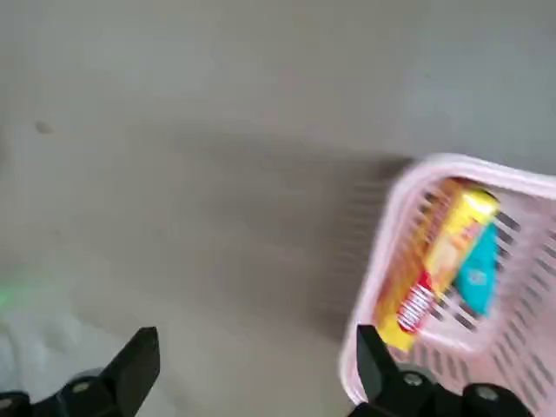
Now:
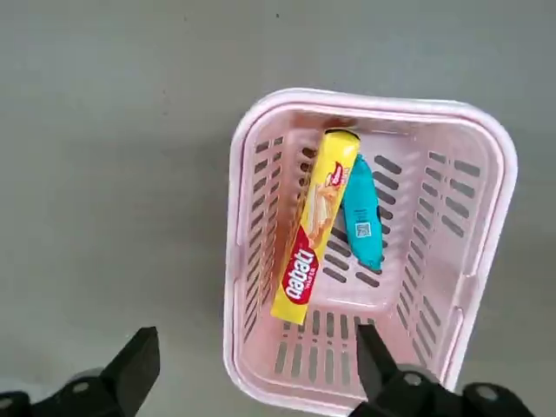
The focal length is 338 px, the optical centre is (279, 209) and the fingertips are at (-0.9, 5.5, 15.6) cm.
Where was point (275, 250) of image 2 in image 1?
[392, 281]
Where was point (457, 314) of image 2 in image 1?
out of view
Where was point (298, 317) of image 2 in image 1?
[402, 344]
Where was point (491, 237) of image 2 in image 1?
out of view
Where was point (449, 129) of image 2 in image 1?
out of view
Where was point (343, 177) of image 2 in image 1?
[476, 232]
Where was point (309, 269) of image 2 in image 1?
[424, 305]
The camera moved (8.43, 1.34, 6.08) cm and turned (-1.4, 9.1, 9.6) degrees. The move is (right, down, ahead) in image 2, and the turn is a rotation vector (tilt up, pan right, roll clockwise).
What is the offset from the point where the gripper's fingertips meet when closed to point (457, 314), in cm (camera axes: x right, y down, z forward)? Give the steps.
In image 1: out of view, so can't triangulate
Estimated depth ≈ 26.5 cm
Right of the camera ≈ 14.1 cm
Down from the camera ≈ 8.3 cm
Offset = (right, down, depth) - fingertips = (14.1, 8.3, 26.5) - (-0.9, 5.5, 15.6) = (15.0, 2.8, 10.9) cm
Would the fingertips close on that exact spot? no
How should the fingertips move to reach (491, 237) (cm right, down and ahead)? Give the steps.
In image 1: out of view, so can't triangulate
Estimated depth ≈ 23.8 cm
Right of the camera ≈ 15.1 cm
Down from the camera ≈ 2.0 cm
Offset = (right, down, depth) - fingertips = (15.1, 2.0, 23.8) - (-0.9, 5.5, 15.6) = (16.0, -3.5, 8.2) cm
Would the fingertips close on that exact spot? no
